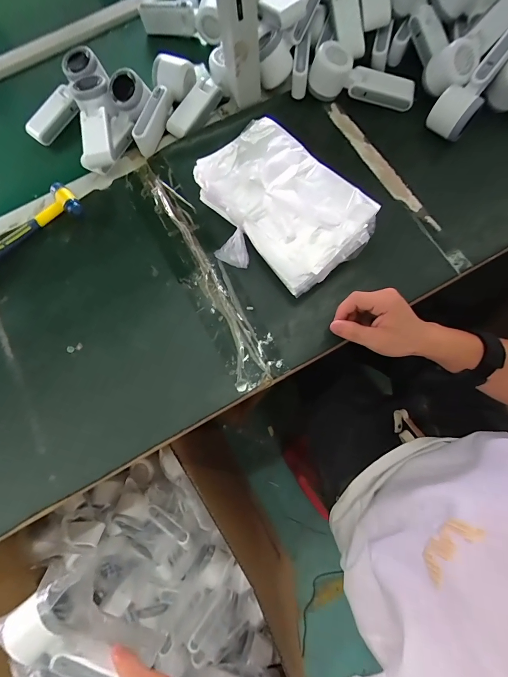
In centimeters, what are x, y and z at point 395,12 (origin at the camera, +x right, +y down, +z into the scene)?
(21.1, -48.9, 48.9)

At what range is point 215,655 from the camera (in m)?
0.53

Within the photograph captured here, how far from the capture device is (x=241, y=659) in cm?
55.1

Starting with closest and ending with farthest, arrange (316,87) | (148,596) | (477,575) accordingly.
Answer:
(477,575) < (316,87) < (148,596)

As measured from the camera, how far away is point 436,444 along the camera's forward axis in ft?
1.61

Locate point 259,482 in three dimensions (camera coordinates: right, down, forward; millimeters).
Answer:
(17, 477, 1076)

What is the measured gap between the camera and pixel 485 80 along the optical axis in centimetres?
46.8

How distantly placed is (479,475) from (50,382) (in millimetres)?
568

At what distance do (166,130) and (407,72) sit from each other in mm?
394

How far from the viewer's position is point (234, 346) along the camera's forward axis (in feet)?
1.47

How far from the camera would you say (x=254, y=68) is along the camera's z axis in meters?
0.49

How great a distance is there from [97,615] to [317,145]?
0.76 metres

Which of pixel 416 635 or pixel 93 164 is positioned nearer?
pixel 416 635

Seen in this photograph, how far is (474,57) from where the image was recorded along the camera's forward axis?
474mm

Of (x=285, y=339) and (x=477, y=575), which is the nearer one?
(x=477, y=575)

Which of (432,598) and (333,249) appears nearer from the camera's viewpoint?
(432,598)

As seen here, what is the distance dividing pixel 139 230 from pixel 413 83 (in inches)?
19.26

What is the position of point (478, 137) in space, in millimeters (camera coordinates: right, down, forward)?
(348, -312, 507)

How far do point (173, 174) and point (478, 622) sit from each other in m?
0.60

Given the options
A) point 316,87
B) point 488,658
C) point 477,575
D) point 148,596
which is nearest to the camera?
point 488,658

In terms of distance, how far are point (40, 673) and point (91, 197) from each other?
0.62m

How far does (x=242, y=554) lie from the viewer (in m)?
0.53

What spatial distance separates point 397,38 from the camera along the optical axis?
51.7 centimetres
